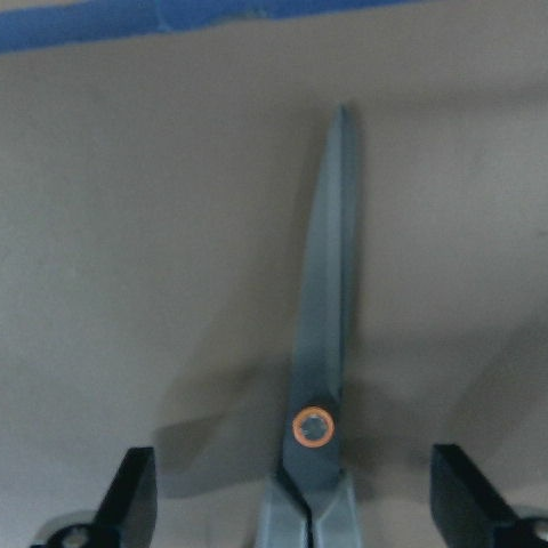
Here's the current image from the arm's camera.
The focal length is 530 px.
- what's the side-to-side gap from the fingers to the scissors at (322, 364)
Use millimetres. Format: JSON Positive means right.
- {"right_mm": 7}
